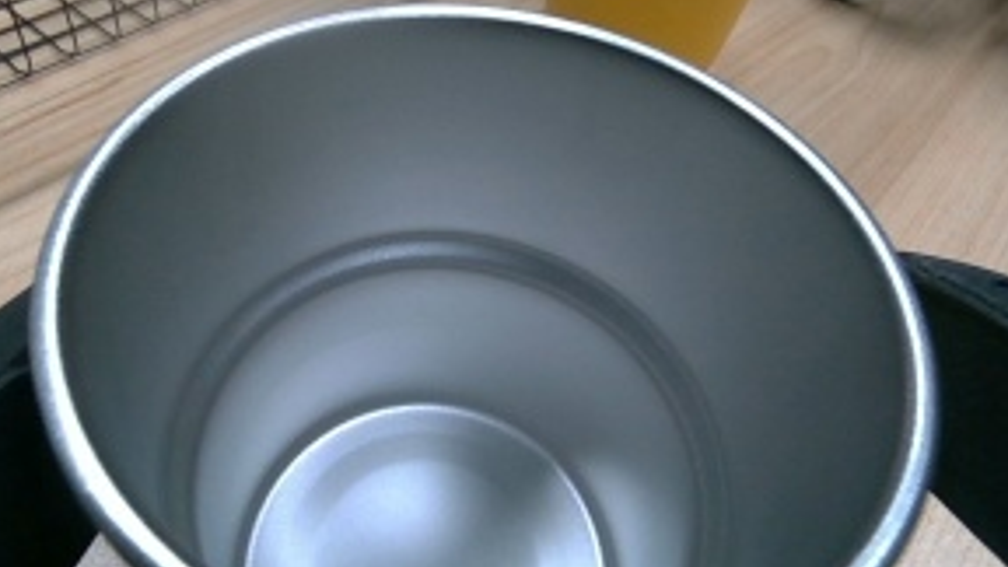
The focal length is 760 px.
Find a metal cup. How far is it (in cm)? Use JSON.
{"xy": [484, 379], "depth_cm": 10.8}
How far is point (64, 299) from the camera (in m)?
0.056
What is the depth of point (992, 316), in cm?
7.1
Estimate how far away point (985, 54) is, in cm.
26.5
